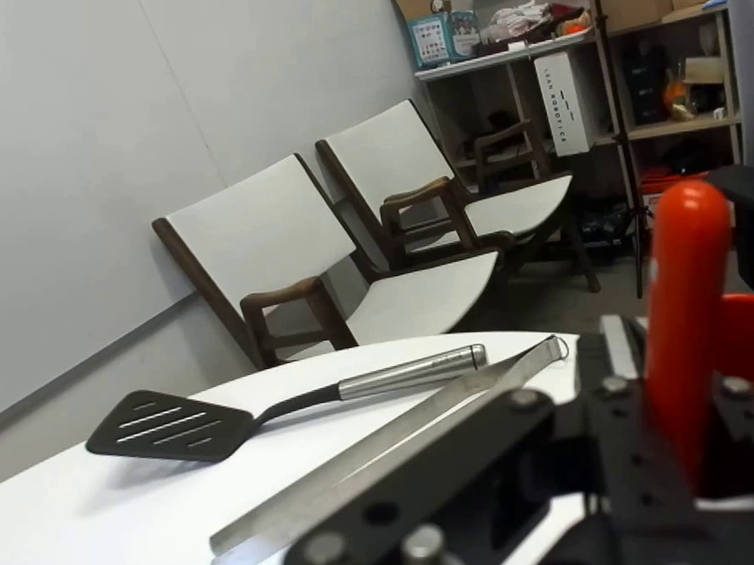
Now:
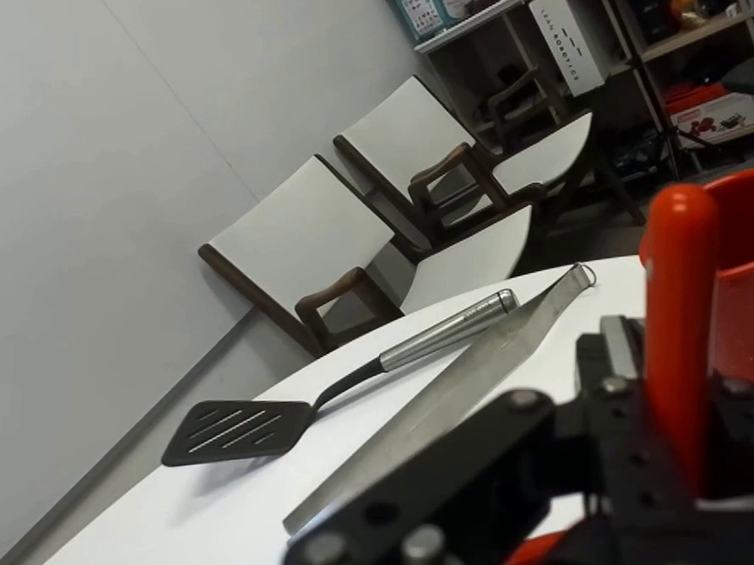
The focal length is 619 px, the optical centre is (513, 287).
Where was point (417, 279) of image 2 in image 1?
[368, 299]
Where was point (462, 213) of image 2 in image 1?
[427, 242]
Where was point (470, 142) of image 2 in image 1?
[450, 175]
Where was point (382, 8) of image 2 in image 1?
[392, 28]
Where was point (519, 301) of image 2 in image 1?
[490, 358]
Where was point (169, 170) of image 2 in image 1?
[142, 135]
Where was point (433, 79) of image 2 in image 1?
[426, 107]
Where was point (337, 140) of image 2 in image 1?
[319, 144]
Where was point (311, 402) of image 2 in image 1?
[256, 414]
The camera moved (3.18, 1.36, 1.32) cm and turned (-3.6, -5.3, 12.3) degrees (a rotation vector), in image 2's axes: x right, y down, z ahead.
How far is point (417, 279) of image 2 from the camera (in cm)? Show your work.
Match in image 1: (368, 299)
Lens distortion: small
Without the rotation = (368, 299) rotated by (3.6, 5.3, -12.3) degrees = (429, 285)
Parallax in x = 429 - 417 = 12 px
Pixels from centre = 429 - 513 = -84 px
Depth = (focal length * move right - pixels from centre * move ahead) / parallax = (619 * 3.18 - (-84) * 1.32) / 12 = (1968.42 - (-110.88)) / 12 = 2079.3 / 12 = 173.3 cm
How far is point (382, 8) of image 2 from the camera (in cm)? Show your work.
Match in image 1: (392, 28)
Lens distortion: small
Without the rotation = (392, 28) rotated by (3.6, 5.3, -12.3) degrees = (391, 13)
Parallax in x = 391 - 382 = 9 px, too small to triangulate
Depth by eye: about 235.6 cm
